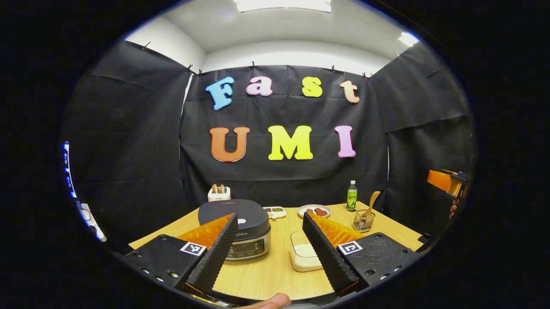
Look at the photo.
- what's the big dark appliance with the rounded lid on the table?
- a rice cooker
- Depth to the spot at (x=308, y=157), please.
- About 105.8 cm
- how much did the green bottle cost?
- can't tell from the photo
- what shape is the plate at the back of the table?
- round
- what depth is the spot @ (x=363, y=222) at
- About 44.1 cm
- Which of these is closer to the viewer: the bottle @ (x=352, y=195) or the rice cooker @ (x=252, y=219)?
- The rice cooker
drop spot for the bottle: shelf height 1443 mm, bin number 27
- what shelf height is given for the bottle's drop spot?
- 1443 mm
